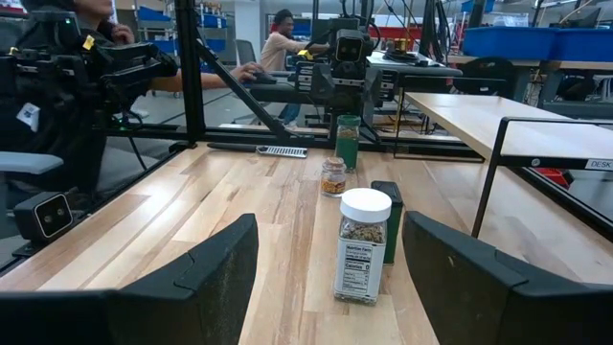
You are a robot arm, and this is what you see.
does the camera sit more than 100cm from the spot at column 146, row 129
no
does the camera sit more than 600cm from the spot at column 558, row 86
no
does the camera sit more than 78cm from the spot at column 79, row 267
no
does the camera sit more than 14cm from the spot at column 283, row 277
yes
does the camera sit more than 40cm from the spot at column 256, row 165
yes
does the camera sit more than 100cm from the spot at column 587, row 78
yes
